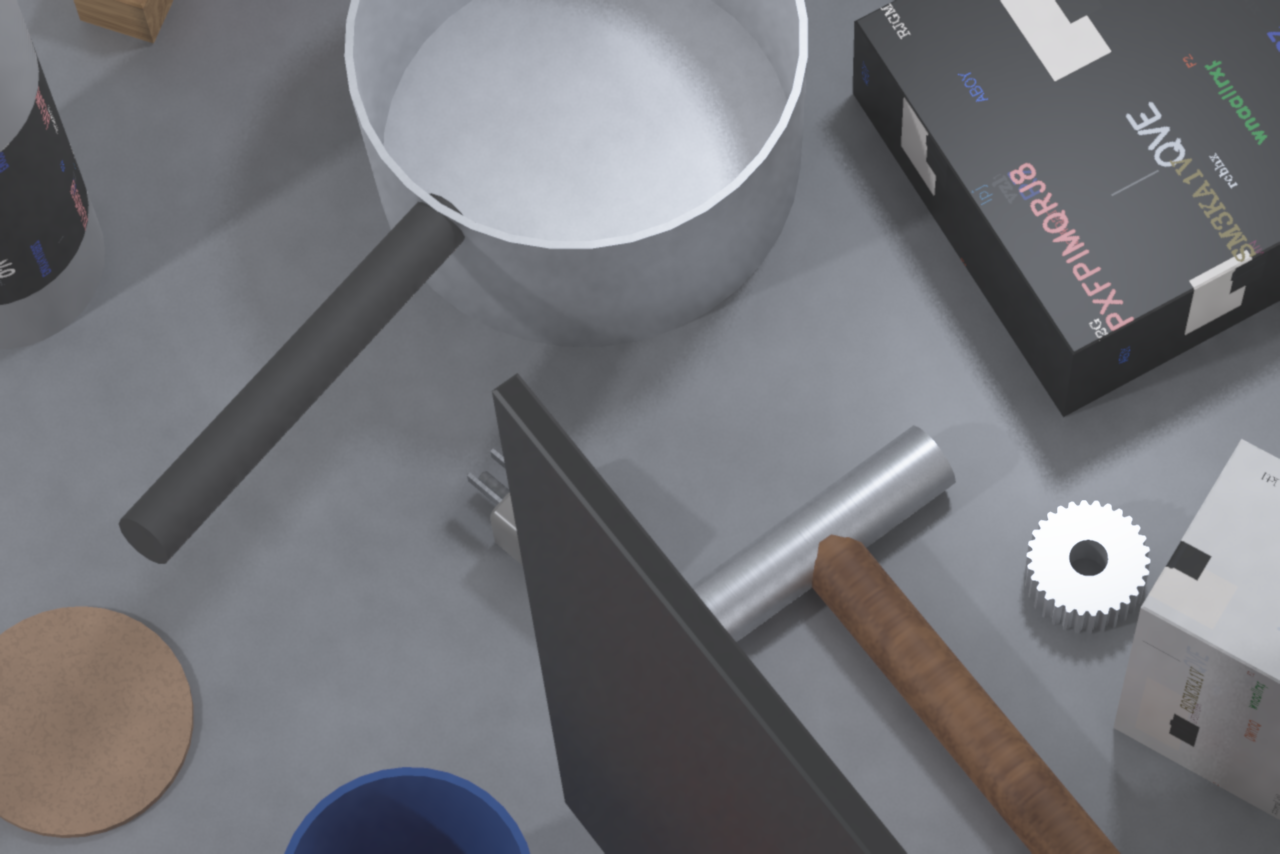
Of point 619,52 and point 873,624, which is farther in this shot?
point 619,52

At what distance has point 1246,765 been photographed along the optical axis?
1.456m

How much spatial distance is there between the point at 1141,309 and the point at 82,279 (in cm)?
39.9

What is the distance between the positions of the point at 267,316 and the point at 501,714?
18.5 cm

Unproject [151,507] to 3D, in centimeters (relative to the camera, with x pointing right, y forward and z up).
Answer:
(-16.7, 141.4, -2.8)

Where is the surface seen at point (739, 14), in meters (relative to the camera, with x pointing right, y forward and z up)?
(0.039, 1.605, 0.161)

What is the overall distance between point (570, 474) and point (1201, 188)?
56.1 cm

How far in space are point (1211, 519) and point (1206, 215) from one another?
0.162 m

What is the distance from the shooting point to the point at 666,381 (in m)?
1.560

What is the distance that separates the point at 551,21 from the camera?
5.298ft

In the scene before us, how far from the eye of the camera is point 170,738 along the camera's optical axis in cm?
150.9

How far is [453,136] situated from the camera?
159.7 centimetres

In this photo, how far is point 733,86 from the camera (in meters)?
1.601

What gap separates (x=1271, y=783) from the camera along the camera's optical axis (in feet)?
4.782

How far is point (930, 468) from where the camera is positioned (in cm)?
151.6
